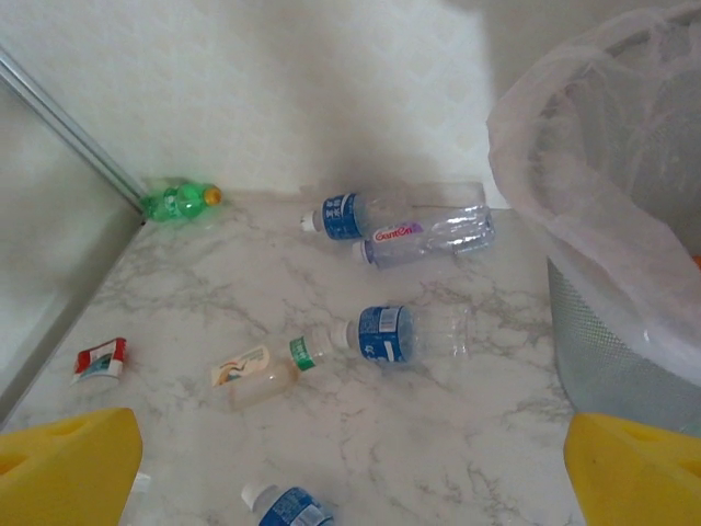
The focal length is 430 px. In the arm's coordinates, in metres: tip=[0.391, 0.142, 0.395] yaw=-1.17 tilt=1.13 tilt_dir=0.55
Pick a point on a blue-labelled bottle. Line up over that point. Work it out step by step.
Blue-labelled bottle: pixel (405, 332)
Going straight down, the gripper lands: below the image
Gap right in the image ≈ -0.046 m
Gap up in the image ≈ 0.213 m
Image right, in the arm's axes = (cos(yaw), sin(yaw)) = (cos(-1.17), sin(-1.17)) = (0.390, -0.921)
Image up, in the arm's axes = (-sin(yaw), cos(yaw)) = (0.921, 0.390)
Move = gap right × image right + gap up × image up = -0.046 × (0.390, -0.921) + 0.213 × (0.921, 0.390) = (0.178, 0.125) m
Target = tip + move = (0.391, 0.142) + (0.178, 0.125) = (0.569, 0.267) m
Distance to move = √(0.178² + 0.125²) = 0.218 m
Already lined up (within 0.02 m)? 0.218 ≥ 0.02, so no
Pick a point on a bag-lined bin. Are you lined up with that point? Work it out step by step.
Bag-lined bin: pixel (625, 329)
Going straight down, the gripper lands: below the image
Gap right in the image ≈ 0.090 m
Gap up in the image ≈ 0.065 m
Image right, in the arm's axes = (cos(yaw), sin(yaw)) = (cos(-1.17), sin(-1.17)) = (0.390, -0.921)
Image up, in the arm's axes = (-sin(yaw), cos(yaw)) = (0.921, 0.390)
Move = gap right × image right + gap up × image up = 0.090 × (0.390, -0.921) + 0.065 × (0.921, 0.390) = (0.095, -0.058) m
Target = tip + move = (0.391, 0.142) + (0.095, -0.058) = (0.486, 0.084) m
Distance to move = √(0.095² + (-0.058)²) = 0.111 m
Lined up (within 0.02 m)? 0.111 ≥ 0.02, so no
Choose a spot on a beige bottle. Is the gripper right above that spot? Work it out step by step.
Beige bottle: pixel (257, 373)
Going straight down, the gripper lands: below the image
Gap right in the image ≈ -0.221 m
Gap up in the image ≈ 0.187 m
Image right, in the arm's axes = (cos(yaw), sin(yaw)) = (cos(-1.17), sin(-1.17)) = (0.390, -0.921)
Image up, in the arm's axes = (-sin(yaw), cos(yaw)) = (0.921, 0.390)
Move = gap right × image right + gap up × image up = -0.221 × (0.390, -0.921) + 0.187 × (0.921, 0.390) = (0.086, 0.276) m
Target = tip + move = (0.391, 0.142) + (0.086, 0.276) = (0.477, 0.418) m
Distance to move = √(0.086² + 0.276²) = 0.289 m
Lined up (within 0.02 m)? 0.289 ≥ 0.02, so no
